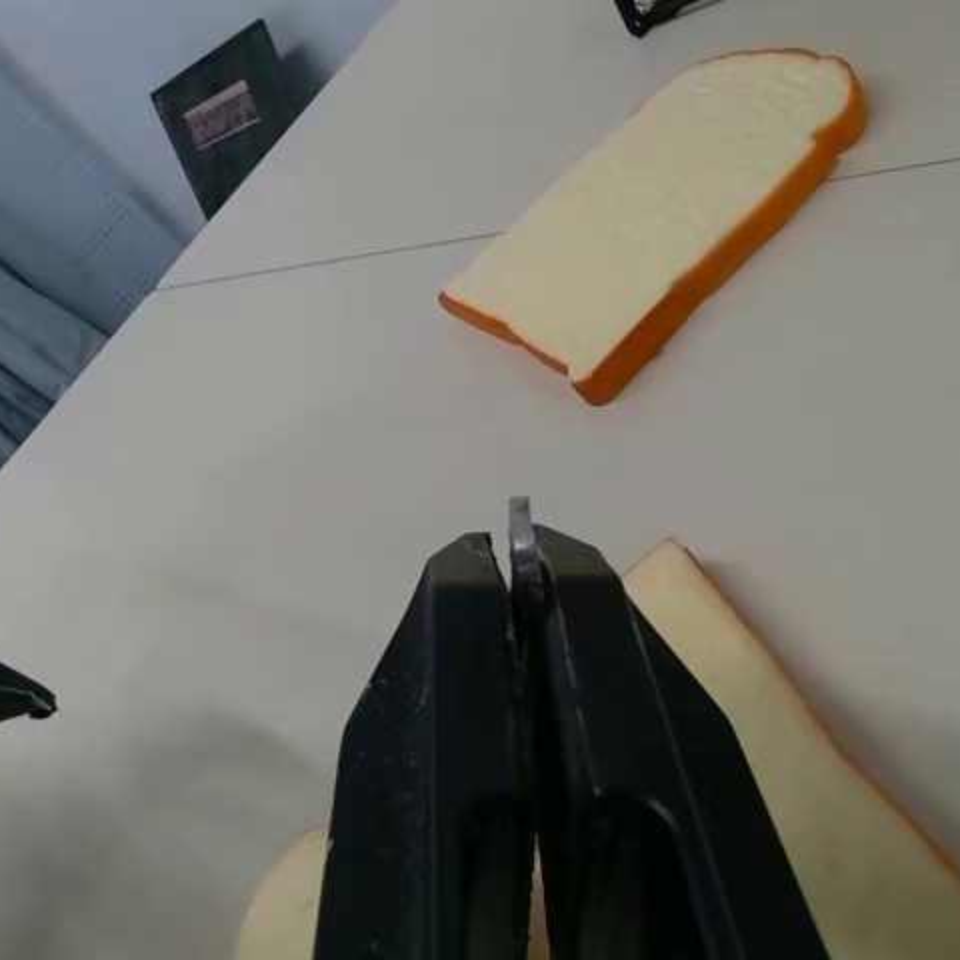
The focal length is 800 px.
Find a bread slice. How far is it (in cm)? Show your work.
Location: (599, 275)
Opposite edges: (524, 347), (817, 54)
Size in the image = sqrt((817 - 524)^2 + (347 - 54)^2) = 414 px
Actual size ≈ 13.4 cm
Depth = focal length * actual size / size in the image = 800 * 13.4 / 414 = 25.9 cm
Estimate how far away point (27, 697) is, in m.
0.18
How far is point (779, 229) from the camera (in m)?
0.23
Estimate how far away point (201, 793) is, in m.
0.23
